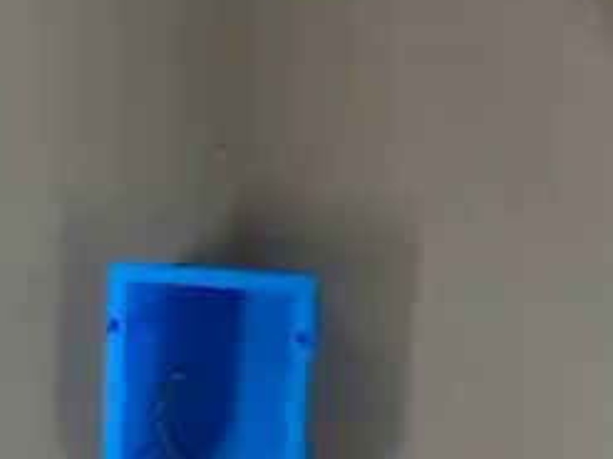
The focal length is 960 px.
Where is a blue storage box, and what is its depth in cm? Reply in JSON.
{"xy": [212, 346], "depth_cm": 60.7}
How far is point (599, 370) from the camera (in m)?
0.608
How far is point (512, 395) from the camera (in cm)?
61.0
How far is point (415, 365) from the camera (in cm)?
60.9
